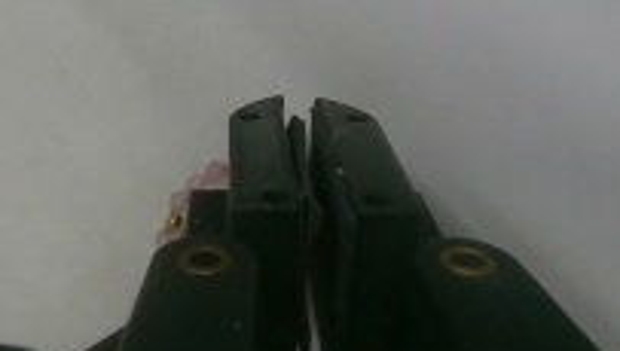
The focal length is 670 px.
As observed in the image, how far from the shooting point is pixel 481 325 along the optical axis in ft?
0.21

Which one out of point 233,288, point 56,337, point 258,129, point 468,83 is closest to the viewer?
point 233,288

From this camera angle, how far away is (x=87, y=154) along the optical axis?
12.9 centimetres

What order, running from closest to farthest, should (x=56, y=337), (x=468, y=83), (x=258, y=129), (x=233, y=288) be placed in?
(x=233, y=288)
(x=258, y=129)
(x=56, y=337)
(x=468, y=83)

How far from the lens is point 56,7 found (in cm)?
14.3

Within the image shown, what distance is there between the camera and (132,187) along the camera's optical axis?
0.13m

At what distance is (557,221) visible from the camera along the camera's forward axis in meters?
0.13

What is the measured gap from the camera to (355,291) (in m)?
0.08

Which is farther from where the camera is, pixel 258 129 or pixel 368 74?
pixel 368 74

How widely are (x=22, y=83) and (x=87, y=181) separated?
1.12 inches

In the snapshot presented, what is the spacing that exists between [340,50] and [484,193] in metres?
0.04

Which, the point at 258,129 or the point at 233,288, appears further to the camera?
the point at 258,129

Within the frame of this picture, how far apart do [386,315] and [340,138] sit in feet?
0.08

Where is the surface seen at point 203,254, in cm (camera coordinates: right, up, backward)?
(-1.2, -0.9, -7.3)

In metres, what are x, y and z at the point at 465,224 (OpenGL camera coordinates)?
(0.028, -0.009, -0.126)

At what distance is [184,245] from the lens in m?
0.07

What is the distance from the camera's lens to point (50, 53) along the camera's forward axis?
13.8 cm

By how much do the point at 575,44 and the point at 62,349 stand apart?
0.382 ft

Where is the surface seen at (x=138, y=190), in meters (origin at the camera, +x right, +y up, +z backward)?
(-0.033, -0.003, -0.127)

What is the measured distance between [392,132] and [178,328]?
0.08 metres

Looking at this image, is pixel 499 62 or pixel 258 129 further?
pixel 499 62

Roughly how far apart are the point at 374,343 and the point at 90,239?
0.07 meters

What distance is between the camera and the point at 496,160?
0.13 meters
